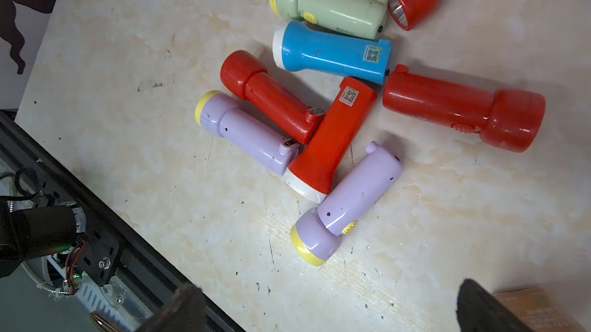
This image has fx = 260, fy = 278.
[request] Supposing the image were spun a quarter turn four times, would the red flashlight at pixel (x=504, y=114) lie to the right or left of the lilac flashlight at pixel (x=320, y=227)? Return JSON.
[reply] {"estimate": "right"}
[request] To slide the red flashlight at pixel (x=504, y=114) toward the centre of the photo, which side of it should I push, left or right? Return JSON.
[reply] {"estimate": "right"}
